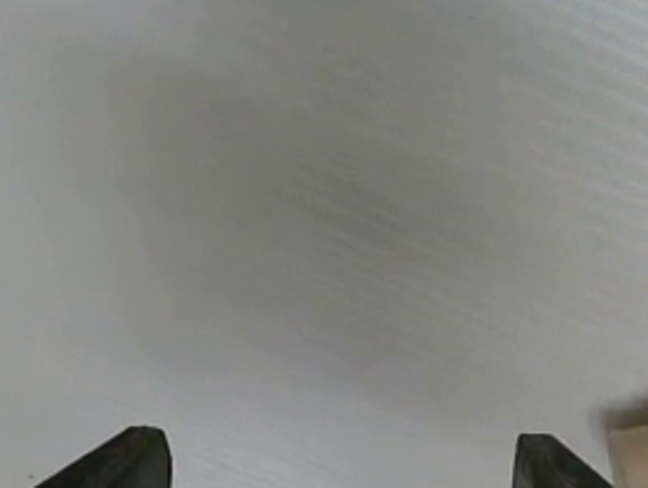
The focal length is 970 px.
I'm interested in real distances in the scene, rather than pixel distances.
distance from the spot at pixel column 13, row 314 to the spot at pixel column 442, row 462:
11 centimetres
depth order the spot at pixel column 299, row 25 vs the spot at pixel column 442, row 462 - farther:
The spot at pixel column 442, row 462
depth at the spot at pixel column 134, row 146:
21 centimetres
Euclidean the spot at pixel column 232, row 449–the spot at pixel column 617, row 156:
13 centimetres
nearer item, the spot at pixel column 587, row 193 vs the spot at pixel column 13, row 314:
The spot at pixel column 587, row 193
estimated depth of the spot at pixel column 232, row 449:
25 centimetres
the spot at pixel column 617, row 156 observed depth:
19 centimetres
